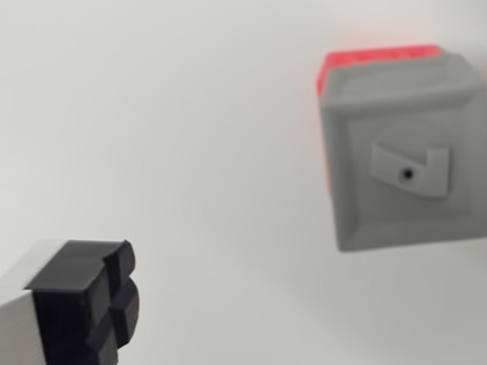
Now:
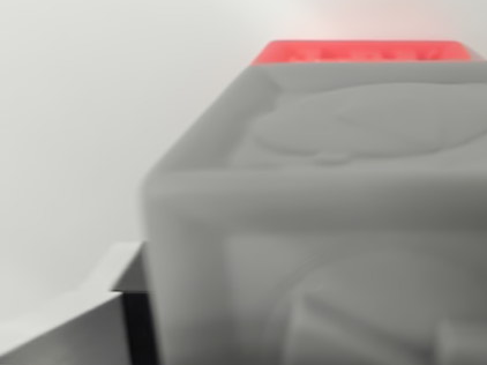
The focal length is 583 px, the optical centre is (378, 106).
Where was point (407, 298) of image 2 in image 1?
[406, 147]
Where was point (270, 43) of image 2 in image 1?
[328, 54]
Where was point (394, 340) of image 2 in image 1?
[402, 164]
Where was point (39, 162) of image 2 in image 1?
[197, 134]
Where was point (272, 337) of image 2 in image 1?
[357, 167]
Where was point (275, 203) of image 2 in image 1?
[355, 115]
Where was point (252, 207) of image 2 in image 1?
[347, 117]
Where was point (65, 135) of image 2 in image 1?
[212, 117]
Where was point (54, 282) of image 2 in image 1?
[207, 206]
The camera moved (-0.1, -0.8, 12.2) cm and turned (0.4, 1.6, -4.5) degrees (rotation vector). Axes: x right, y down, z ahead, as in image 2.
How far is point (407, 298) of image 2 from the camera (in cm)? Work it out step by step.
In image 1: (406, 147)
Lens distortion: small
Without the rotation = (406, 147) rotated by (-0.4, -1.6, 4.5) degrees = (386, 152)
Parallax in y = 152 - 298 = -146 px
Pixels from centre = 152 - 106 = 46 px
Depth = (focal length × move down - pixels from centre × move ahead) / parallax = (583 × (-0.8) - 46 × 12.2) / (-146) = (-466.4 - 561.2) / (-146) = -1027.6 / (-146) = 7.0 cm
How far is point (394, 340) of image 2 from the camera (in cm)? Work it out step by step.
In image 1: (402, 164)
Lens distortion: small
Without the rotation = (402, 164) rotated by (-0.4, -1.6, 4.5) degrees = (381, 169)
Parallax in y = 169 - 340 = -171 px
Pixels from centre = 169 - 106 = 63 px
Depth = (focal length × move down - pixels from centre × move ahead) / parallax = (583 × (-0.8) - 63 × 12.2) / (-171) = (-466.4 - 768.6) / (-171) = -1235 / (-171) = 7.2 cm
